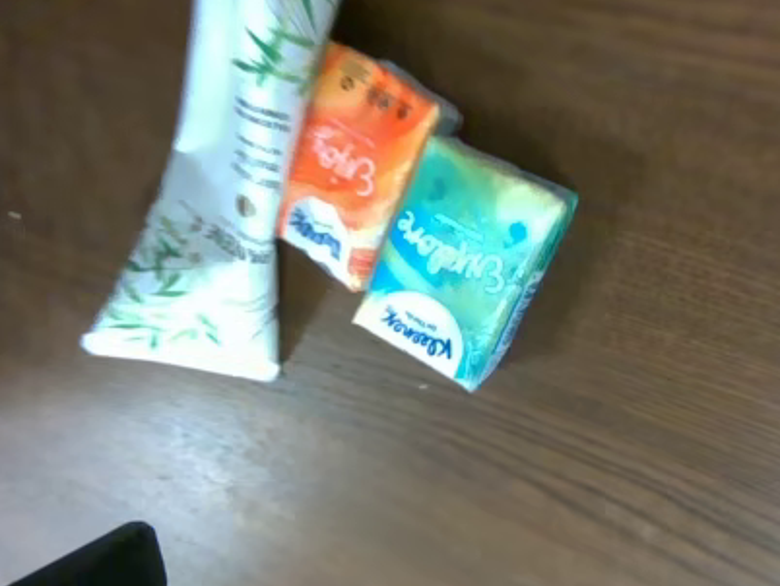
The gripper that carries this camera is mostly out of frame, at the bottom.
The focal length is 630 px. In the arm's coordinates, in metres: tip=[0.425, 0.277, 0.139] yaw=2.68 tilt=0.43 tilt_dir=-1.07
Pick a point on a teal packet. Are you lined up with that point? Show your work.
Teal packet: pixel (484, 216)
Where the gripper would land: (620, 359)
Offset right in the image ≈ -0.041 m
Offset up in the image ≈ 0.050 m
Image right, in the arm's axes = (cos(yaw), sin(yaw)) = (cos(2.68), sin(2.68)) = (-0.895, 0.445)
Image up, in the arm's axes = (-sin(yaw), cos(yaw)) = (-0.445, -0.895)
Move = offset right · image right + offset up · image up = -0.041 · (-0.895, 0.445) + 0.050 · (-0.445, -0.895) = (0.014, -0.063) m
Target = tip + move = (0.425, 0.277) + (0.014, -0.063) = (0.439, 0.214) m
Length of the move = √(0.014² + (-0.063)²) = 0.065 m
Lined up (within 0.02 m)? 0.065 ≥ 0.02, so no
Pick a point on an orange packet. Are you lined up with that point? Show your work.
Orange packet: pixel (371, 119)
Where the gripper would land: (620, 359)
Offset right in the image ≈ -0.084 m
Offset up in the image ≈ 0.083 m
Image right, in the arm's axes = (cos(yaw), sin(yaw)) = (cos(2.68), sin(2.68)) = (-0.895, 0.445)
Image up, in the arm's axes = (-sin(yaw), cos(yaw)) = (-0.445, -0.895)
Move = offset right · image right + offset up · image up = -0.084 · (-0.895, 0.445) + 0.083 · (-0.445, -0.895) = (0.038, -0.112) m
Target = tip + move = (0.425, 0.277) + (0.038, -0.112) = (0.463, 0.165) m
Length of the move = √(0.038² + (-0.112)²) = 0.118 m
Lined up (within 0.02 m)? 0.118 ≥ 0.02, so no
